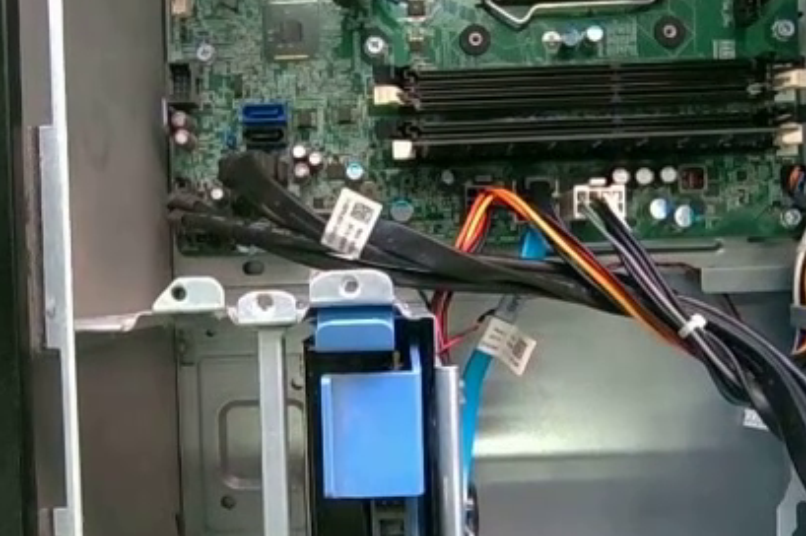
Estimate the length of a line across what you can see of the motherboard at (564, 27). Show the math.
Actual span ≈ 24.3 cm
Edge pixels: (168, 27), (799, 27)
Span in pixels = 799 - 168 = 631 px
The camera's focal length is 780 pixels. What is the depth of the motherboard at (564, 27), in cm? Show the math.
Depth = focal length · actual span / span in pixels = 780 · 24.3 / 631 = 30.0 cm
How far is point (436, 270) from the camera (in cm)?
24.0
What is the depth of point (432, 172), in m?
0.300
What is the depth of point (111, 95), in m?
0.237
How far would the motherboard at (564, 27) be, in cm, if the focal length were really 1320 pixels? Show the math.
Depth = focal length · actual span / span in pixels = 1320 · 24.3 / 631 = 50.8 cm
